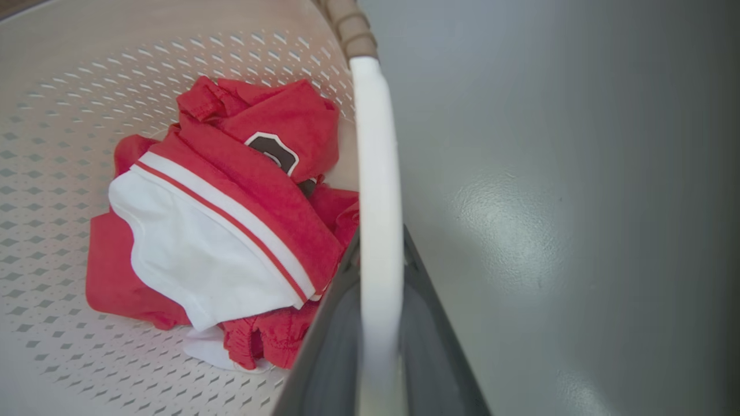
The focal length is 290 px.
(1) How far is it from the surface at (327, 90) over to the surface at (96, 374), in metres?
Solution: Approximately 0.232 m.
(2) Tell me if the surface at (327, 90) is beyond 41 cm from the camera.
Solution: No.
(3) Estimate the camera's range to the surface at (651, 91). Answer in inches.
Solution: Maybe 7.3 in.
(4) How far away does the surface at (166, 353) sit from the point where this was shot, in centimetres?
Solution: Somewhere near 19.1 cm.
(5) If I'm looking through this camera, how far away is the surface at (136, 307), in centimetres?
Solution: Estimated at 20.8 cm.
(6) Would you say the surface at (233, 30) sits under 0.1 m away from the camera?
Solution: No.
